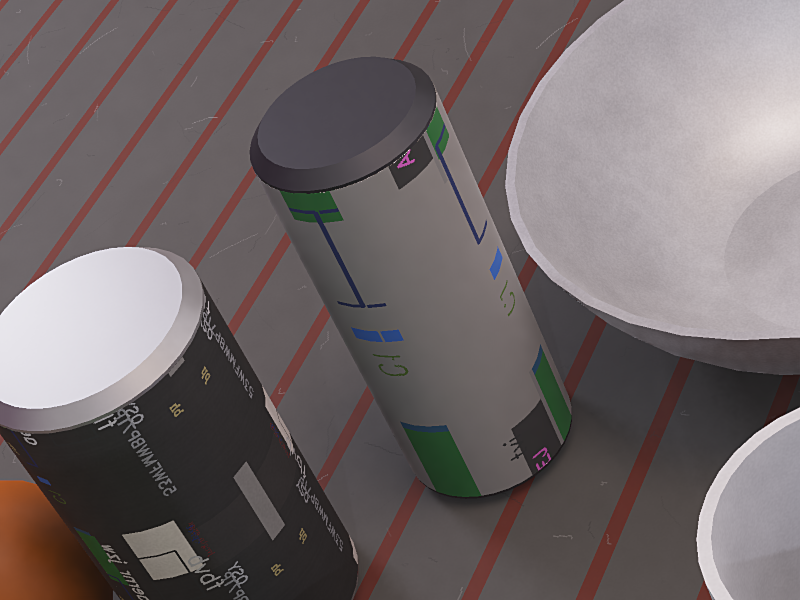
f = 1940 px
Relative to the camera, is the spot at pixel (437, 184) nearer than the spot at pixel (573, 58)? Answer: Yes.
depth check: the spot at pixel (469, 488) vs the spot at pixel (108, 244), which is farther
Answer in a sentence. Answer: Between the spot at pixel (108, 244) and the spot at pixel (469, 488), the one that lies farther from the camera is the spot at pixel (108, 244).
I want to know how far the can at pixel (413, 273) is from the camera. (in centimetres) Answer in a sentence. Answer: The distance between the lens and the can at pixel (413, 273) is 51.8 cm.
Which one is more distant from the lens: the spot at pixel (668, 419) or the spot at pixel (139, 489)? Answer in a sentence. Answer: Looking at the spot at pixel (668, 419) and the spot at pixel (139, 489), the one further back is the spot at pixel (668, 419).
